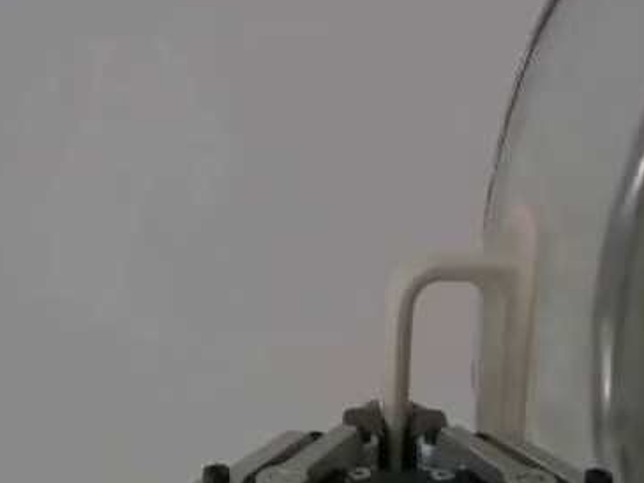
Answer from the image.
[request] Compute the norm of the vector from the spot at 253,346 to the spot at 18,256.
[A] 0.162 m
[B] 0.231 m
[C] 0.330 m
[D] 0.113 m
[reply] [B]
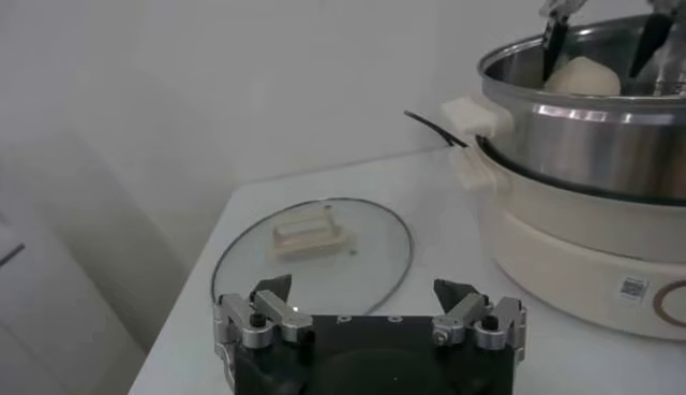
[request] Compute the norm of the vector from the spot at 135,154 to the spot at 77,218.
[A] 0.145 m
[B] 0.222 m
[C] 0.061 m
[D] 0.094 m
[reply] [B]
